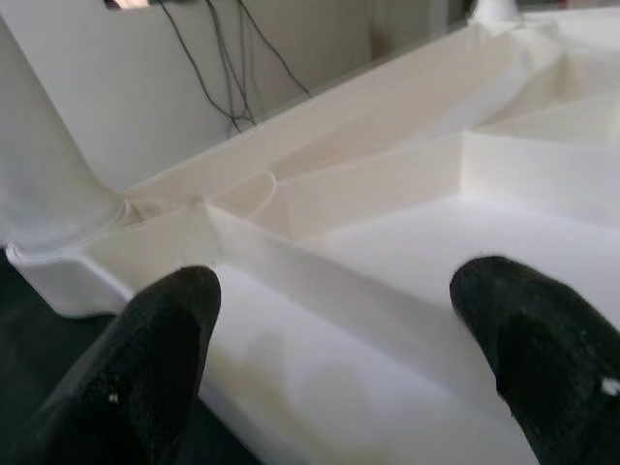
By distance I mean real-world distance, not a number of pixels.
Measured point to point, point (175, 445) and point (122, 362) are 19 mm apart.
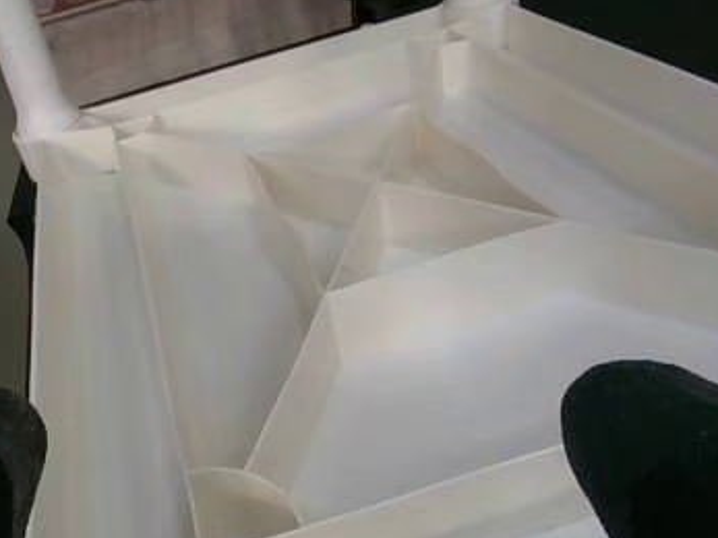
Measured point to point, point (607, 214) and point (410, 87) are 206 mm apart.
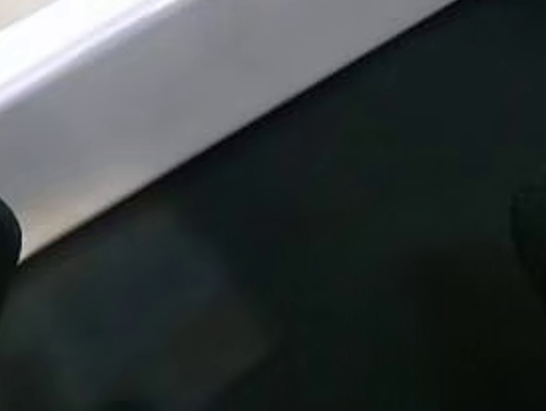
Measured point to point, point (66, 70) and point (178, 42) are 19 mm apart.
